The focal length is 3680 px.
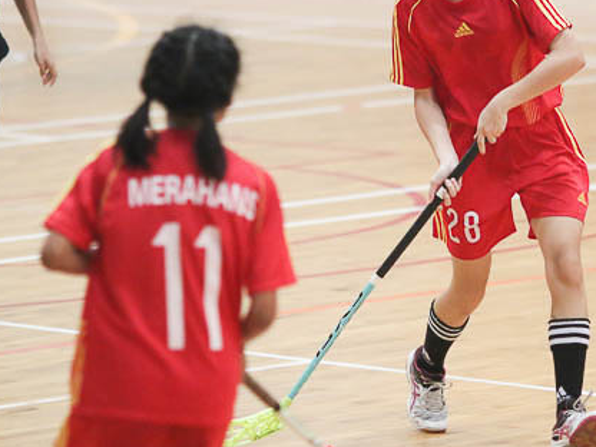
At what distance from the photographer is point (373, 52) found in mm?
27441

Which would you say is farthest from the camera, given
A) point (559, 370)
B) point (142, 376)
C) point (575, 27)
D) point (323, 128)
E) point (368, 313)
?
point (575, 27)

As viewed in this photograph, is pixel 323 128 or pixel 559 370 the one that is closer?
pixel 559 370

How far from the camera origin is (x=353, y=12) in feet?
103

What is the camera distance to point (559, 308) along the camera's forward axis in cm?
1044

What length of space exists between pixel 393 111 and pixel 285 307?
8.84m

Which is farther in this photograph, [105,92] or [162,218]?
[105,92]

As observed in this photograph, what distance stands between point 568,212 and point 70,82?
1528 centimetres

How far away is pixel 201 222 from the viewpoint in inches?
281

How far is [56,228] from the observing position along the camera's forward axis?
7169 millimetres

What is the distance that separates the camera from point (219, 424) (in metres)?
7.24

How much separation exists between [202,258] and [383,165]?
1237 cm

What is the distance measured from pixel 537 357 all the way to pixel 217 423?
5.49 metres

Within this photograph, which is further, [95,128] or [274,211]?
[95,128]

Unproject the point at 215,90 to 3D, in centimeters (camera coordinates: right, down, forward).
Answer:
(-16, -26, 730)

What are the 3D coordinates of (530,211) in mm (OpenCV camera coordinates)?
(673, -35, 10639)

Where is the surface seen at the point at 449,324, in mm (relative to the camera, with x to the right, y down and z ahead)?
(459, 307, 11176)

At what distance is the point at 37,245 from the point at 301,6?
53.7ft

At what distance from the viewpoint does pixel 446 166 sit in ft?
33.9

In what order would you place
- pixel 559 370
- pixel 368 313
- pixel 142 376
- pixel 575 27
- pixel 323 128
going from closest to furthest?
1. pixel 142 376
2. pixel 559 370
3. pixel 368 313
4. pixel 323 128
5. pixel 575 27

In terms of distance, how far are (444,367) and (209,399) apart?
505 cm

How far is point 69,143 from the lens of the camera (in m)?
21.1

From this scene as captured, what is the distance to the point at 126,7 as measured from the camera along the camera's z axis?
32.4 meters
